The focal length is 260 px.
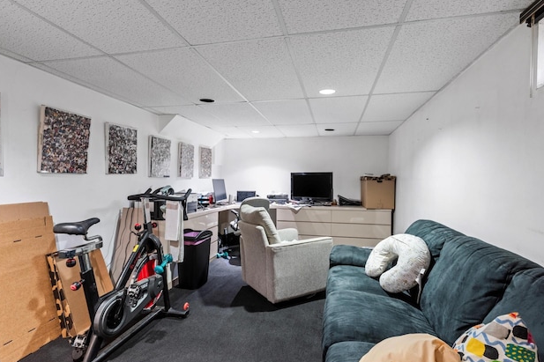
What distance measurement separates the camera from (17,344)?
188cm

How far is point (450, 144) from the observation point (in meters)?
2.29

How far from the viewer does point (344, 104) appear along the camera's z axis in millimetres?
3087

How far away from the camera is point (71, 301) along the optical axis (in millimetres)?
2178

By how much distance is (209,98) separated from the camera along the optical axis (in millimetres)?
2904

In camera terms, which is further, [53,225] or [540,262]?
[53,225]

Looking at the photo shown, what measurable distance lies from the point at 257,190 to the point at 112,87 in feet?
11.6

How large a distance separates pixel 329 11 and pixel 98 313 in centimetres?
240

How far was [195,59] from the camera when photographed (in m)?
1.95

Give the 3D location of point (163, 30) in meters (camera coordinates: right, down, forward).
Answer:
(-0.64, -0.89, 1.56)

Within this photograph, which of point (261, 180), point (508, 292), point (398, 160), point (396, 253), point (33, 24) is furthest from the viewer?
point (261, 180)

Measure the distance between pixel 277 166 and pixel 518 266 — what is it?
4561 mm

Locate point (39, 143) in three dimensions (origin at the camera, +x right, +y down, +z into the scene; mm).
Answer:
(-1943, -316, 2176)

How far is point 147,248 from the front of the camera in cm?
251

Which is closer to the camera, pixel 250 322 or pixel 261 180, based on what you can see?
pixel 250 322

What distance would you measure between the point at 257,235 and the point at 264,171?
297 cm

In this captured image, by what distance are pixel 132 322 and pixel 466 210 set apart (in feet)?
9.70

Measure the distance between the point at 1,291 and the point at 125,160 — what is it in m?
1.60

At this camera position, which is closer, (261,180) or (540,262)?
(540,262)

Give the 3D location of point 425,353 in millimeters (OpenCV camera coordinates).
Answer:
(493, 556, 850)

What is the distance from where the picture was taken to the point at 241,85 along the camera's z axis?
2.50 metres

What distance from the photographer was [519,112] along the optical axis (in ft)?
4.70

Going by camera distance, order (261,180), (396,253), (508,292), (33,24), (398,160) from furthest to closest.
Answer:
(261,180)
(398,160)
(396,253)
(33,24)
(508,292)
